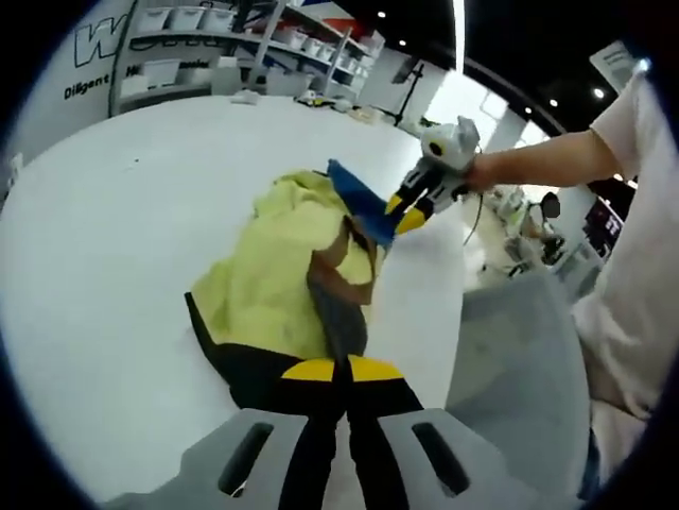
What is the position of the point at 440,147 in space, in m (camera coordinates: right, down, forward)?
(0.132, -0.146, 0.262)

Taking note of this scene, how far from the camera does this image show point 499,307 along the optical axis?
0.850ft

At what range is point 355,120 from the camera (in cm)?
117.5

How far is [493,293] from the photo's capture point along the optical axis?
28.1 centimetres

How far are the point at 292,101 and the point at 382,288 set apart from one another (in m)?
1.288

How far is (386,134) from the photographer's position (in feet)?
3.766

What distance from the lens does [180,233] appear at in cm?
20.6

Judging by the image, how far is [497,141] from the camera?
419.1 cm

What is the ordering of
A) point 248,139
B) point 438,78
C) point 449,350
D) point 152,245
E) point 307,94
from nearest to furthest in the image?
1. point 152,245
2. point 449,350
3. point 248,139
4. point 307,94
5. point 438,78

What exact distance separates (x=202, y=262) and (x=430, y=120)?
14.379ft

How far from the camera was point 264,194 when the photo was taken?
12.19 inches

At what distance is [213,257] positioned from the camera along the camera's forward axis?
205 mm

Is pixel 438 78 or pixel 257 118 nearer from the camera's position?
pixel 257 118

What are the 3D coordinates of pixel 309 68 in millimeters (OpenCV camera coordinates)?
(-596, -3195, 2870)

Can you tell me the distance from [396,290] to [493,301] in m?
0.159

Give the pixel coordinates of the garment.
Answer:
(286,287)

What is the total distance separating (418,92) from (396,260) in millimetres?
5853

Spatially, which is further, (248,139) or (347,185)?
(248,139)
